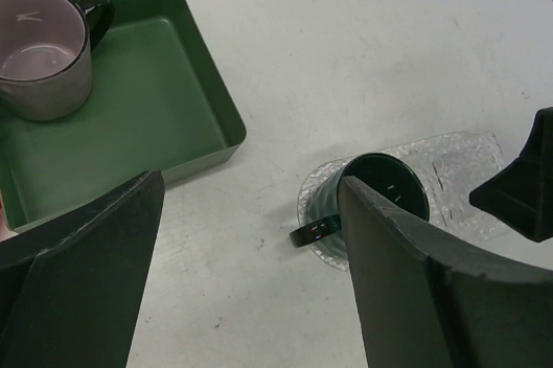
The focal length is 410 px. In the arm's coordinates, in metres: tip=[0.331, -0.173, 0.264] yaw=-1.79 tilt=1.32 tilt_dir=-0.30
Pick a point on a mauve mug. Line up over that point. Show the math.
Mauve mug: pixel (27, 40)
Where the gripper would land: (176, 263)
Gap right in the picture ≈ -0.159 m
Gap up in the picture ≈ 0.186 m
Picture right, in the arm's axes = (cos(yaw), sin(yaw)) = (cos(-1.79), sin(-1.79)) = (-0.217, -0.976)
Picture up, in the arm's axes = (-sin(yaw), cos(yaw)) = (0.976, -0.217)
Move = gap right × picture right + gap up × picture up = -0.159 × (-0.217, -0.976) + 0.186 × (0.976, -0.217) = (0.216, 0.115) m
New position = tip + move = (0.331, -0.173) + (0.216, 0.115) = (0.547, -0.058) m
Distance to move = √(0.216² + 0.115²) = 0.245 m
Lined up before moving (within 0.02 m)? 0.245 ≥ 0.02, so no
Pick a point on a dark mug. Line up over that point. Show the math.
Dark mug: pixel (381, 170)
Where the gripper would land: (176, 263)
Gap right in the picture ≈ 0.164 m
Gap up in the picture ≈ 0.079 m
Picture right, in the arm's axes = (cos(yaw), sin(yaw)) = (cos(-1.79), sin(-1.79)) = (-0.217, -0.976)
Picture up, in the arm's axes = (-sin(yaw), cos(yaw)) = (0.976, -0.217)
Move = gap right × picture right + gap up × picture up = 0.164 × (-0.217, -0.976) + 0.079 × (0.976, -0.217) = (0.042, -0.177) m
New position = tip + move = (0.331, -0.173) + (0.042, -0.177) = (0.373, -0.350) m
Distance to move = √(0.042² + (-0.177)²) = 0.182 m
Lined up before moving (within 0.02 m)? 0.182 ≥ 0.02, so no
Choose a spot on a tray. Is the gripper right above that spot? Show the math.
Tray: pixel (159, 111)
Where the gripper would land: (176, 263)
Gap right in the picture ≈ -0.033 m
Gap up in the picture ≈ 0.143 m
Picture right, in the arm's axes = (cos(yaw), sin(yaw)) = (cos(-1.79), sin(-1.79)) = (-0.217, -0.976)
Picture up, in the arm's axes = (-sin(yaw), cos(yaw)) = (0.976, -0.217)
Move = gap right × picture right + gap up × picture up = -0.033 × (-0.217, -0.976) + 0.143 × (0.976, -0.217) = (0.147, 0.001) m
New position = tip + move = (0.331, -0.173) + (0.147, 0.001) = (0.478, -0.172) m
Distance to move = √(0.147² + 0.001²) = 0.147 m
Lined up (within 0.02 m)? 0.147 ≥ 0.02, so no
